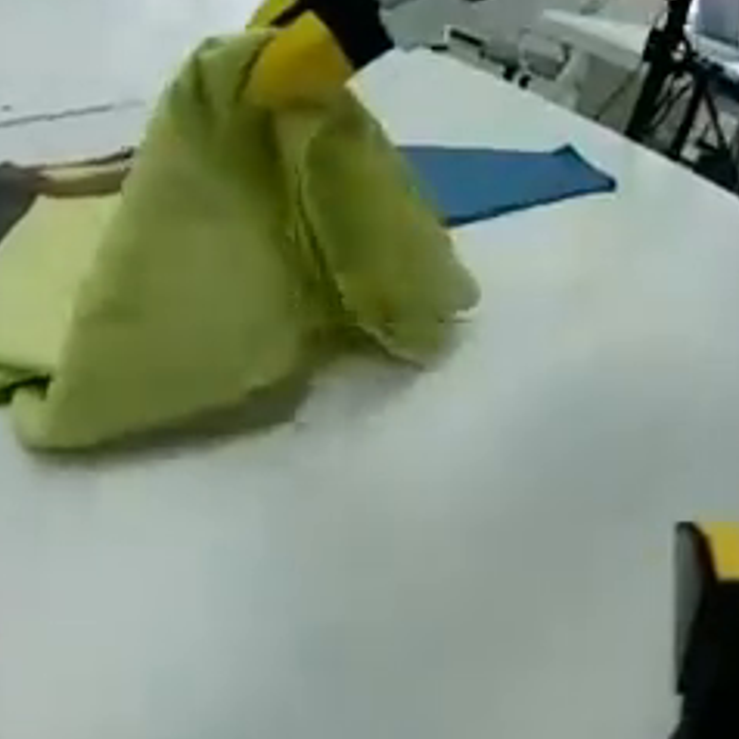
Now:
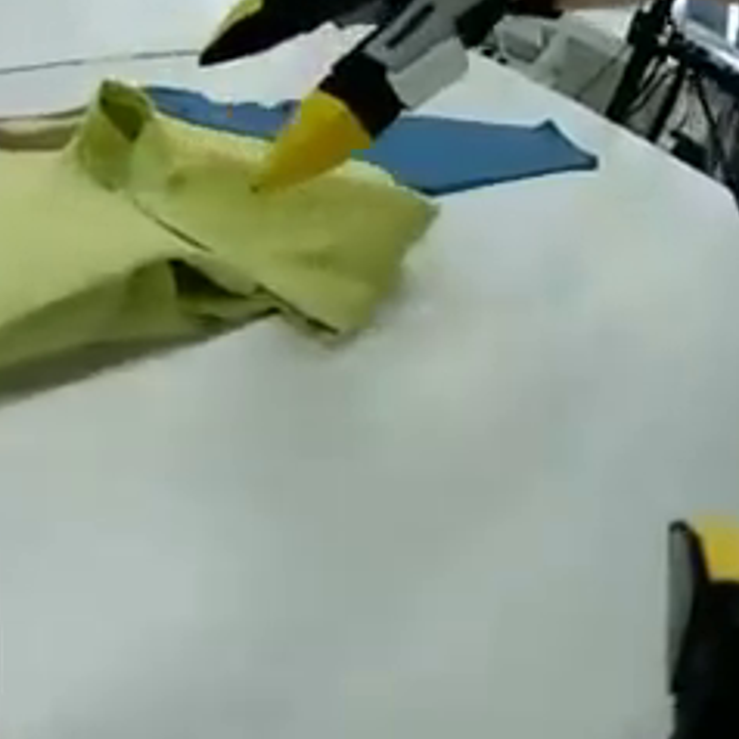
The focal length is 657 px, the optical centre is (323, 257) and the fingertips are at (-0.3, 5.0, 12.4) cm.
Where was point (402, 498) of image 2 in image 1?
[442, 516]
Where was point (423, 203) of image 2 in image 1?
[453, 236]
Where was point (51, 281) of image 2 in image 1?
[111, 320]
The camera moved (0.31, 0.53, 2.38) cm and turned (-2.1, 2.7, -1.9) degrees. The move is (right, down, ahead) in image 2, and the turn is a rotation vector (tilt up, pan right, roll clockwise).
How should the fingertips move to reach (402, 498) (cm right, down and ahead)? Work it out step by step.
Match in image 1: (442, 516)
Lens distortion: too large to triangulate
Depth ≈ 23.2 cm
Right of the camera ≈ 2.9 cm
Down from the camera ≈ 9.0 cm
Offset = (right, down, depth) - fingertips = (2.9, 9.0, 23.2) - (-0.3, 5.0, 12.4) = (3.2, 4.0, 10.8) cm
Would the fingertips close on that exact spot? no
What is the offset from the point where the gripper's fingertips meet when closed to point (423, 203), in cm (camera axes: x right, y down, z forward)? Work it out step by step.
Match in image 1: (453, 236)
Lens distortion: small
Corrected for the turn = (453, 236) rotated by (2.1, -2.7, 1.9) degrees = (422, 216)
Parallax in y = 216 - 203 = 13 px
Pixels from centre = 216 - 257 = -41 px
Depth = (focal length × move down - pixels from centre × move ahead) / parallax = (657 × 0.53 - (-41) × 2.38) / 13 = (348.21 - (-97.58)) / 13 = 445.79 / 13 = 34.3 cm
Right of the camera = (x - centre x) × depth / focal length = (423 - 323) × 34.3 / 657 = 5.2 cm
Down from the camera = (y - centre y) × depth / focal length = (203 - 257) × 34.3 / 657 = -2.8 cm
Offset = (right, down, depth) - fingertips = (5.2, -2.8, 34.3) - (-0.3, 5.0, 12.4) = (5.5, -7.8, 21.9) cm
Would the fingertips close on that exact spot? no
